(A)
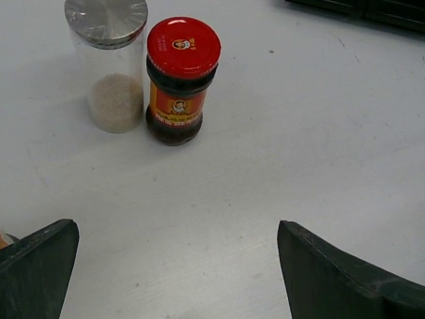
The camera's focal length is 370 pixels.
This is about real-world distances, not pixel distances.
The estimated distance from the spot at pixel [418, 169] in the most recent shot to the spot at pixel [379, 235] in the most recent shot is 0.11 m.
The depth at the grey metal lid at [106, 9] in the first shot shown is 0.31 m.
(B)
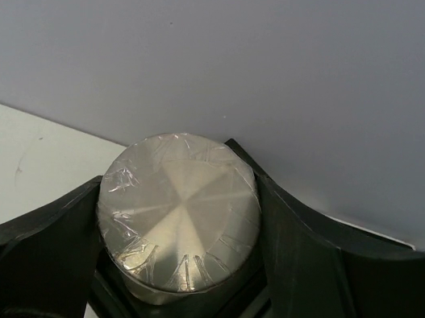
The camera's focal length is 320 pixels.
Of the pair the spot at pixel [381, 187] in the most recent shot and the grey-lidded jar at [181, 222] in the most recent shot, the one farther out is the spot at pixel [381, 187] in the most recent shot.
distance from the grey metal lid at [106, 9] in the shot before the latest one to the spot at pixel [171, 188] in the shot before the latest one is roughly 0.19 m
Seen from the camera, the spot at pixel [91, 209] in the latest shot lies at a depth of 0.12 m.
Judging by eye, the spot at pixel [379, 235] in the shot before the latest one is 0.43 m from the camera.
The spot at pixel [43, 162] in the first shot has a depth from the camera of 0.40 m.
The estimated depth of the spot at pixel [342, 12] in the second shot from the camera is 0.18 m.
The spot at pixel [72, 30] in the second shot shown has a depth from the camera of 0.23 m.
